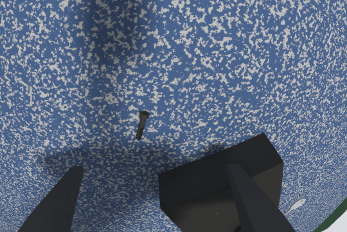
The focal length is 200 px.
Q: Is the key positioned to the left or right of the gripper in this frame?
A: right
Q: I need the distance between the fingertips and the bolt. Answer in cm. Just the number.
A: 3.0
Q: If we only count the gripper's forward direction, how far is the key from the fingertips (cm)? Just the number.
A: 3.0
